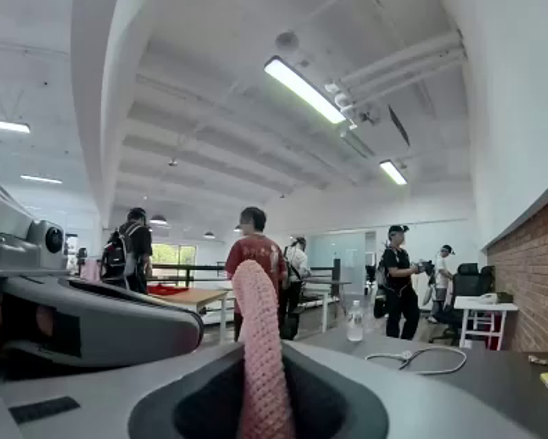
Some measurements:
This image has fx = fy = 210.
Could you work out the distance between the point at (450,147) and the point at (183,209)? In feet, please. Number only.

21.1

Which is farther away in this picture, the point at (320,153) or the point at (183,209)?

point at (183,209)

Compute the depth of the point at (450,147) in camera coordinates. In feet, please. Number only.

10.1

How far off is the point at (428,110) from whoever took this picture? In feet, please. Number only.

7.9

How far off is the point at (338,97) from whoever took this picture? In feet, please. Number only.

6.7

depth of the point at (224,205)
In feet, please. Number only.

19.2

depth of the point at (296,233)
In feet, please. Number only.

20.2

